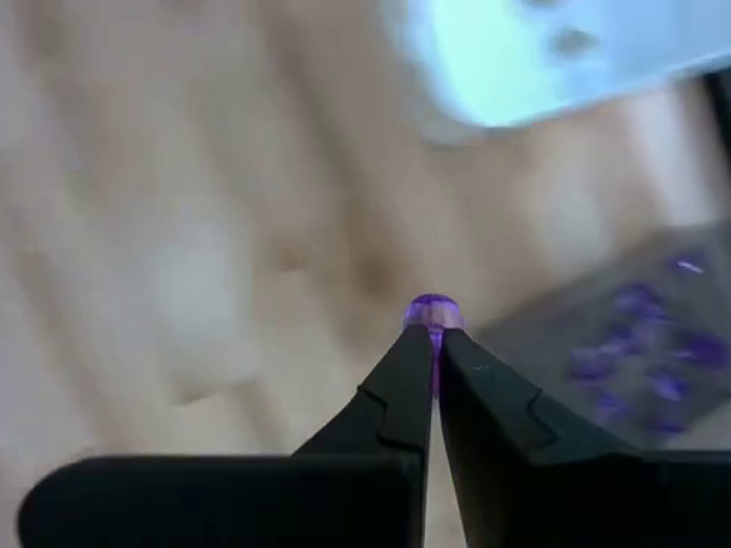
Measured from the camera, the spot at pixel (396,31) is 0.269 metres away.
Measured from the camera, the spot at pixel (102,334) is 0.260 metres away.
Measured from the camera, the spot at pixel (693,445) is 0.300 metres away.
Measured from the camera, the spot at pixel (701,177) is 0.301 metres away.
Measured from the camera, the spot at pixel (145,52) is 0.257 metres away.
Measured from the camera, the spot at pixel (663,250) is 0.298 metres away.
